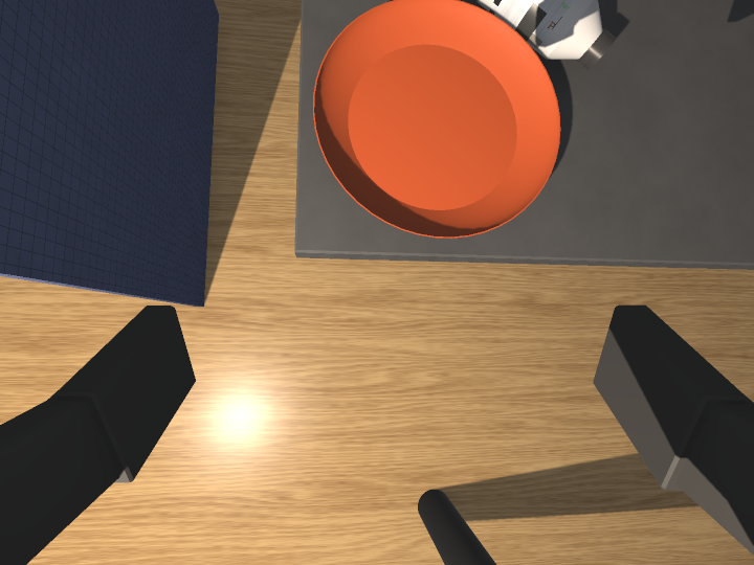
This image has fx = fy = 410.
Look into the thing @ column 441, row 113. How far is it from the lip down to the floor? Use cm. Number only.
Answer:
2.1
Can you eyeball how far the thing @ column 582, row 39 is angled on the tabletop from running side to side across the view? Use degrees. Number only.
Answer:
38
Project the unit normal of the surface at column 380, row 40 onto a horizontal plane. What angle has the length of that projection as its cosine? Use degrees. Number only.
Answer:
61
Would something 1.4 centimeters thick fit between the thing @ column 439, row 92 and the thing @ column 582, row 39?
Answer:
No.
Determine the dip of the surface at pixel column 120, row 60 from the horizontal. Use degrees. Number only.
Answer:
90
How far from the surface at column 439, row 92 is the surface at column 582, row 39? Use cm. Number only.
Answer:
12.6
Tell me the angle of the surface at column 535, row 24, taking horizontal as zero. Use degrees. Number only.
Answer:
75
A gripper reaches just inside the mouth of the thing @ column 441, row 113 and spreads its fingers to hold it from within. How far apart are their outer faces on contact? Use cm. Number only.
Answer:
20.8
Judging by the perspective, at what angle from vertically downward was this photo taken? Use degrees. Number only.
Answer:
10
